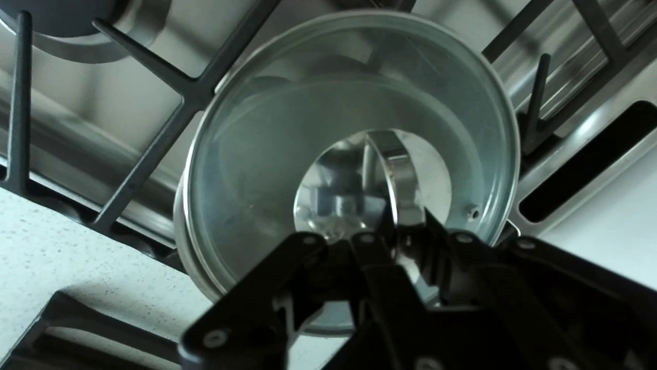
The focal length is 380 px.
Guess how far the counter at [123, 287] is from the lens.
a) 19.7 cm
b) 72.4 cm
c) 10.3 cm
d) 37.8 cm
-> d
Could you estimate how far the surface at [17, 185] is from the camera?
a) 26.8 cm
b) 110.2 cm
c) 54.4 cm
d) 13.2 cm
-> a
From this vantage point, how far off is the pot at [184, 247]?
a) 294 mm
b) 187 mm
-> b
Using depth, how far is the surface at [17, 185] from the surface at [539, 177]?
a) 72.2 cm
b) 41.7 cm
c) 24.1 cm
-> b
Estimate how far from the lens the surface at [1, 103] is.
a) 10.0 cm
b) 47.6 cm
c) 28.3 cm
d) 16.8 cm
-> c
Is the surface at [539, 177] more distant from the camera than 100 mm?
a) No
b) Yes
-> b
